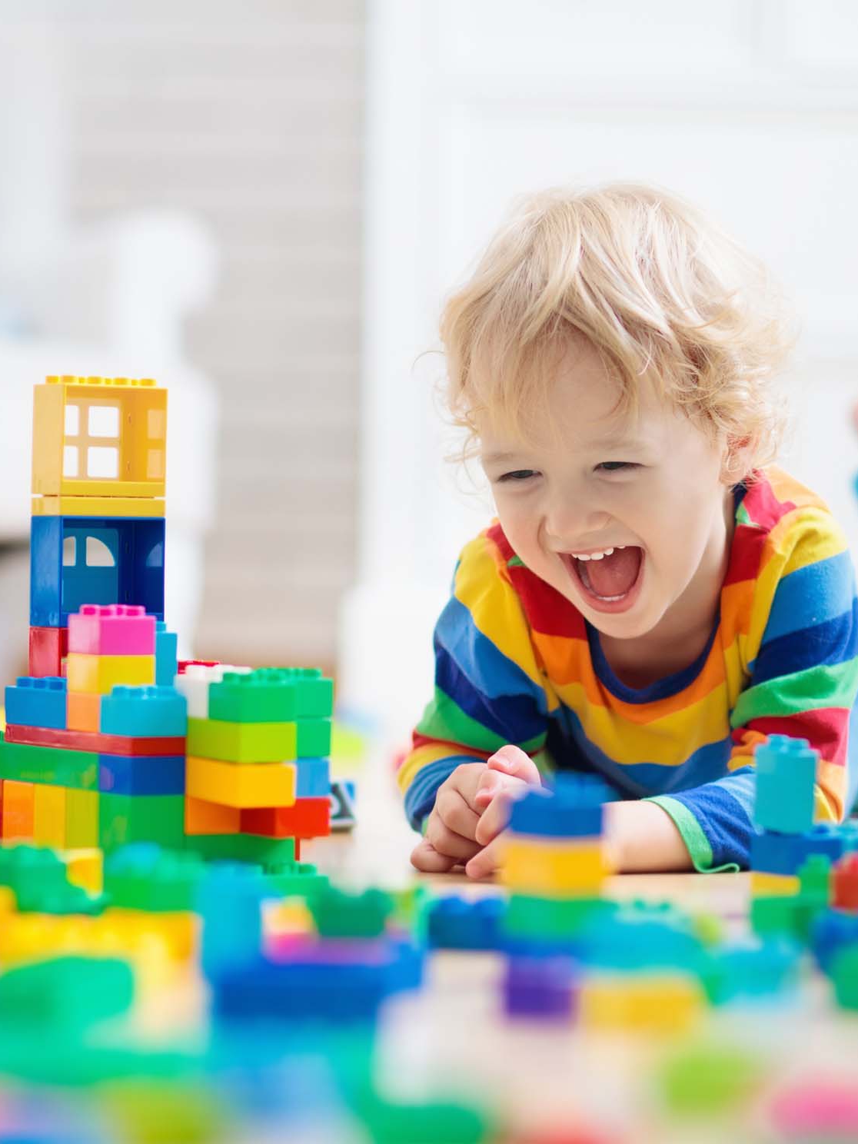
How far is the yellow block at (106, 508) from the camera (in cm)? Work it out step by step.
Opposite edges: (31, 506), (166, 507)
True size ≈ 6.7 cm
Apparent size = √((166 - 31)² + (507 - 506)²) = 135 px
Focal length ≈ 2760 px
Depth = focal length · true size / apparent size = 2760 · 6.7 / 135 = 137.0 cm
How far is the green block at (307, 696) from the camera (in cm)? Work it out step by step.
Opposite edges: (309, 669), (309, 718)
True size ≈ 2.3 cm
Apparent size = 718 - 669 = 49 px
Depth = focal length · true size / apparent size = 2760 · 2.3 / 49 = 129.6 cm
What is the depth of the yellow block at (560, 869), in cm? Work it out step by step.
Opposite edges: (500, 867), (607, 870)
True size ≈ 4.4 cm
Apparent size = √((607 - 500)² + (870 - 867)²) = 107 px
Depth = focal length · true size / apparent size = 2760 · 4.4 / 107 = 113.5 cm
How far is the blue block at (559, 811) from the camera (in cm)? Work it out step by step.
Opposite edges: (510, 807), (604, 806)
True size ≈ 3.9 cm
Apparent size = √((604 - 510)² + (807 - 806)²) = 94 px
Depth = focal length · true size / apparent size = 2760 · 3.9 / 94 = 114.5 cm
